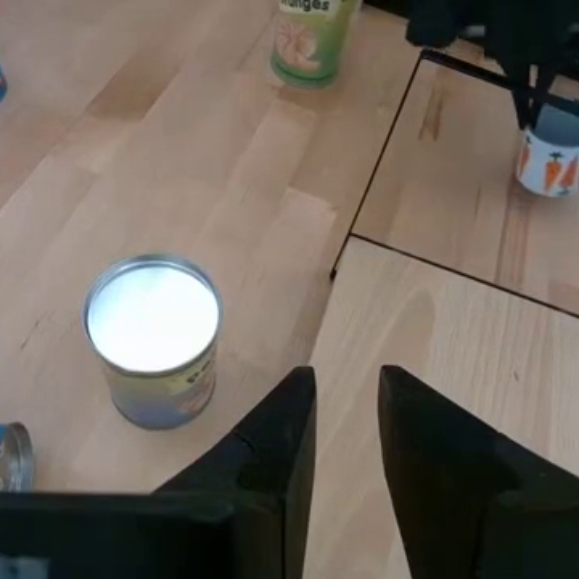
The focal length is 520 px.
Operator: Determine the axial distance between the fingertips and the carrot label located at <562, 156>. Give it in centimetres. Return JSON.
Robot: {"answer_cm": 35.2}
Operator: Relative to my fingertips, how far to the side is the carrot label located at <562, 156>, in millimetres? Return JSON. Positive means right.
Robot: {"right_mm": 212}
